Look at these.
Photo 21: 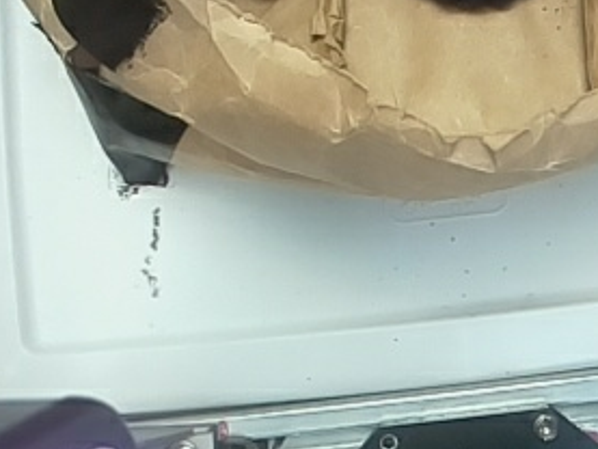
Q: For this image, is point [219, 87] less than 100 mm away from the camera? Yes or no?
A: no
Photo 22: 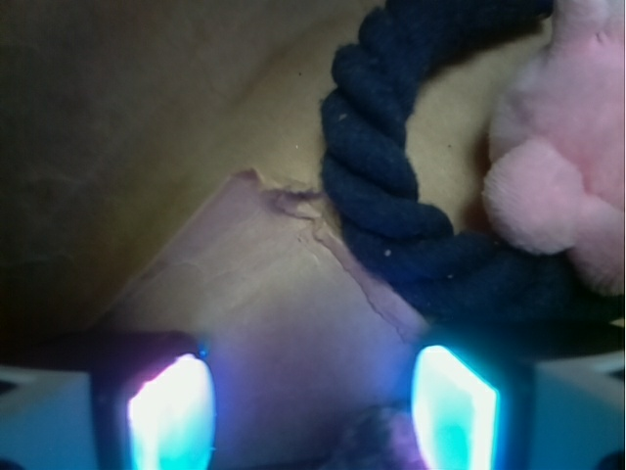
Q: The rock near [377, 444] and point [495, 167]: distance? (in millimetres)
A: 59 mm
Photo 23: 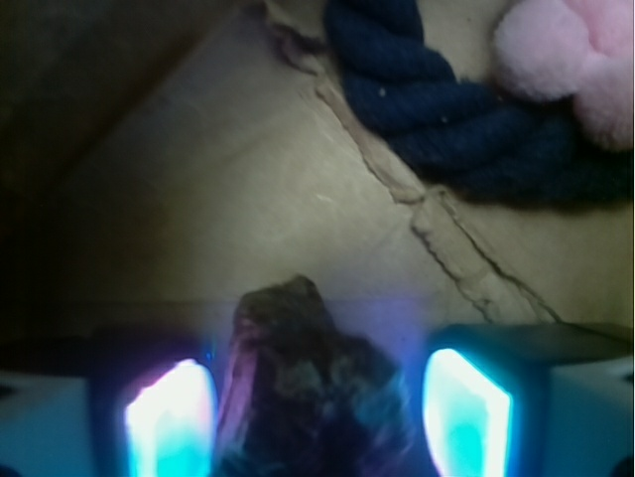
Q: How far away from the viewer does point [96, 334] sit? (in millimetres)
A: 67 mm
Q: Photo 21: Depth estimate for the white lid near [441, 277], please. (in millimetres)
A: 282 mm
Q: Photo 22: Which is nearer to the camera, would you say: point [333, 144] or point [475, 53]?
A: point [333, 144]
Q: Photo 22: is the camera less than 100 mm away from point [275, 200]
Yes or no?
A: yes
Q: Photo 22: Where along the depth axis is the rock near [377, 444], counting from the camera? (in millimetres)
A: 62 mm
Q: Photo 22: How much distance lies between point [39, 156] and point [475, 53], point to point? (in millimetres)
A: 107 mm
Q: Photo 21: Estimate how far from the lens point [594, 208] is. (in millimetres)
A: 274 mm
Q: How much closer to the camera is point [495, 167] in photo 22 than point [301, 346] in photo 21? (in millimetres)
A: 229 mm
